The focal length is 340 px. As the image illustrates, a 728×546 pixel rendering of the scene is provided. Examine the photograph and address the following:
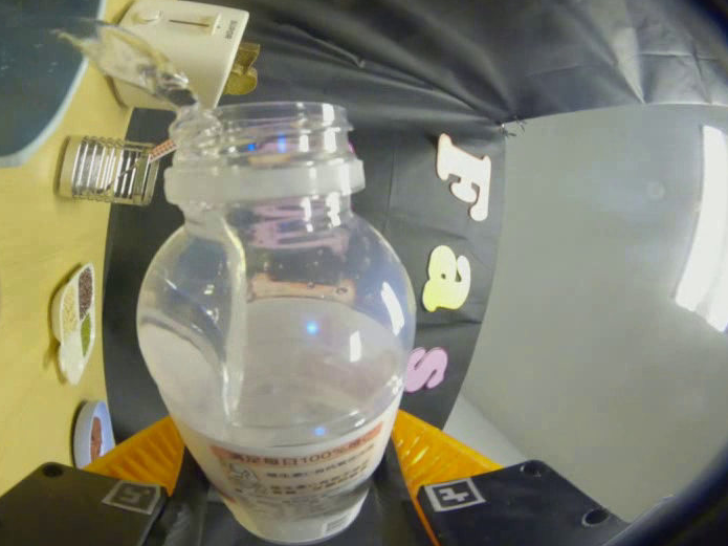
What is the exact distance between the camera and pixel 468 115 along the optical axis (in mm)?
1206

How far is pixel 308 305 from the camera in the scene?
65 millimetres

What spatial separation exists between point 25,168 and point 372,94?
3.262 ft

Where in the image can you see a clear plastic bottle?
(274, 317)

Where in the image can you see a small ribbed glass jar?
(108, 170)

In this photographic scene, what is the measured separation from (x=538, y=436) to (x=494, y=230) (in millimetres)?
1411

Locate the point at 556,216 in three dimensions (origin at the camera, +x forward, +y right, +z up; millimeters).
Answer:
(1439, 936, 295)

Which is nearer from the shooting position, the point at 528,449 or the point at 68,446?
the point at 68,446

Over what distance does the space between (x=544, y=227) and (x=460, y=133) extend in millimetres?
690

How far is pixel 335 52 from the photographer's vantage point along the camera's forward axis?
0.816 m

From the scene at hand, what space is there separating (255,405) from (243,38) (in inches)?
40.58

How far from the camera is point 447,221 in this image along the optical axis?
47.55 inches

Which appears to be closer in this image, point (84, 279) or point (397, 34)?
point (84, 279)

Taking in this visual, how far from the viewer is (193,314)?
0.204 ft

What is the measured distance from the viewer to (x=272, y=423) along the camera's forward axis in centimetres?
6.3

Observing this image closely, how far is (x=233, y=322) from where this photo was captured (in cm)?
6.2

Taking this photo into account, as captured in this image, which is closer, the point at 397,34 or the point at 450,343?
the point at 397,34

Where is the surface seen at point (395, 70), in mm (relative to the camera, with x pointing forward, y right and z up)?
(935, 138, 746)

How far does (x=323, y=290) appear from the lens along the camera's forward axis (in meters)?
0.067
